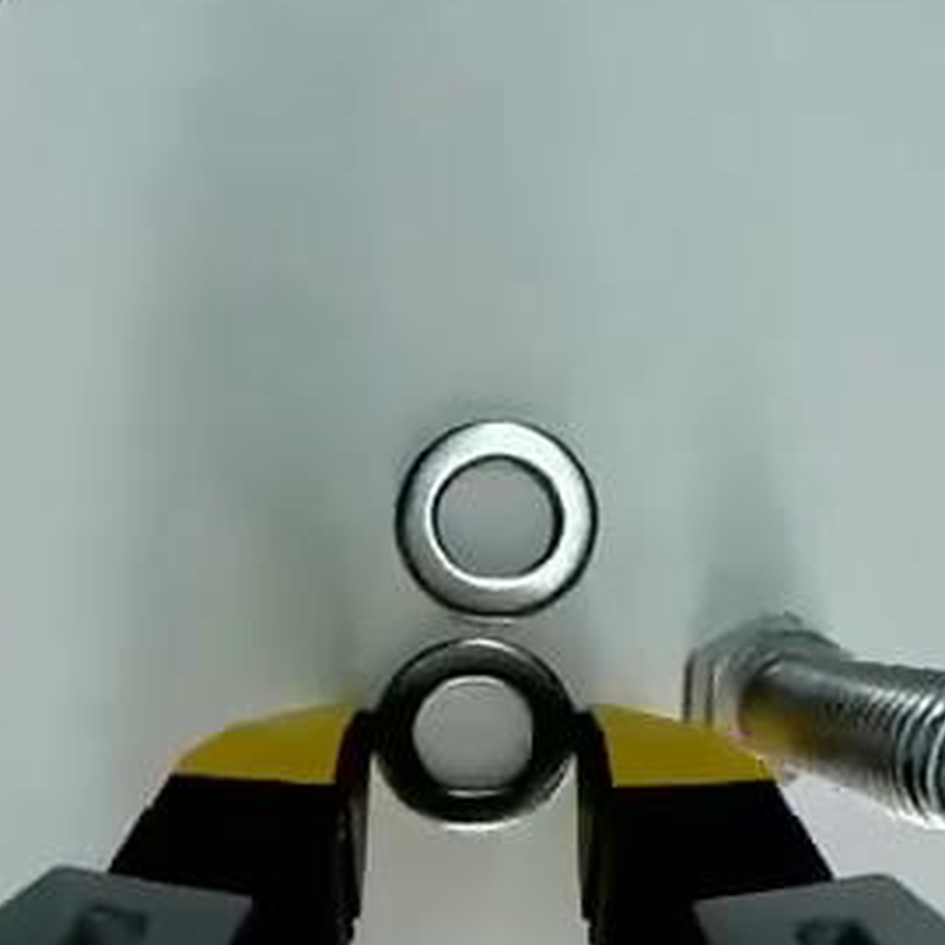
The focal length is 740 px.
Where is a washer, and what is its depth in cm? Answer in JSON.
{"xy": [498, 439], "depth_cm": 13.9}
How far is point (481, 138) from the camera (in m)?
0.158
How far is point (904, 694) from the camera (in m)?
0.072
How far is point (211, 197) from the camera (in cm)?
15.4
